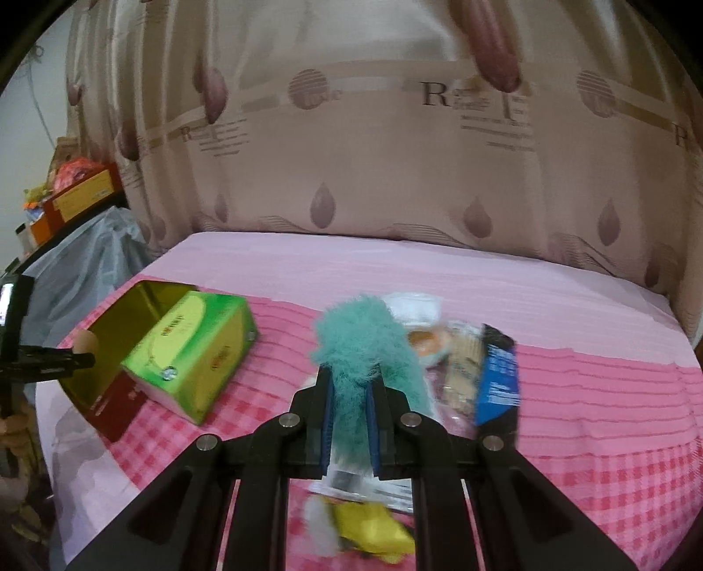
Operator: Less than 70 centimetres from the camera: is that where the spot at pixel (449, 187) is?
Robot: Yes
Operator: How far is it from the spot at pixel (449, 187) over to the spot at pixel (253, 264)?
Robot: 35.6 centimetres
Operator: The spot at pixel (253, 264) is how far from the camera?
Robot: 46.1 centimetres
